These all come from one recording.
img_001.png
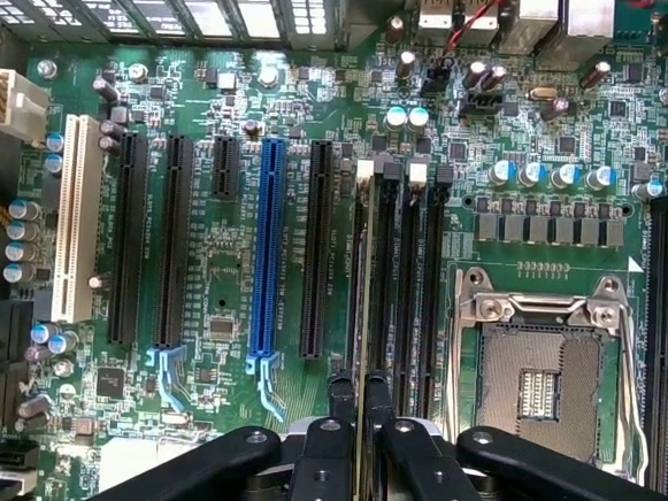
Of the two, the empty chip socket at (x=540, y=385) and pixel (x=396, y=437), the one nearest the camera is pixel (x=396, y=437).
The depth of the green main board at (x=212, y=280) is 19 centimetres.
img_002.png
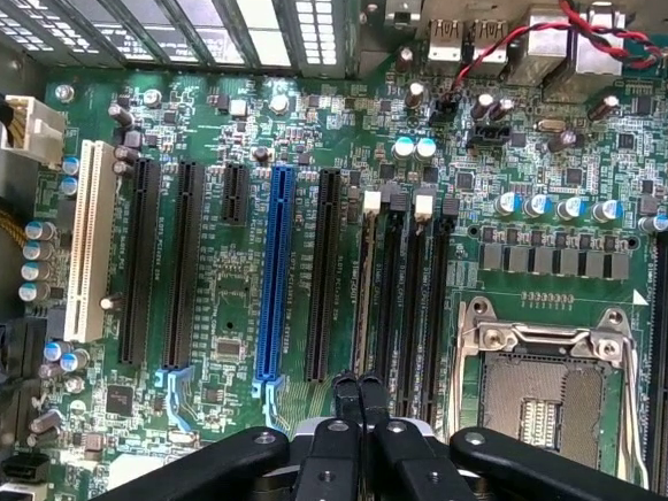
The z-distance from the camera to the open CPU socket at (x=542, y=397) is 19 centimetres.
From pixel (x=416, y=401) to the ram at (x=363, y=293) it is 5 centimetres.
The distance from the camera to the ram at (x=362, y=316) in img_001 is 18 centimetres.
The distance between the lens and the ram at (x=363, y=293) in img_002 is 19 centimetres.
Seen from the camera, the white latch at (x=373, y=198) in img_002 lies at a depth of 18 centimetres.
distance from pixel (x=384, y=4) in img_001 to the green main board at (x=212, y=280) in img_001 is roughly 14 centimetres
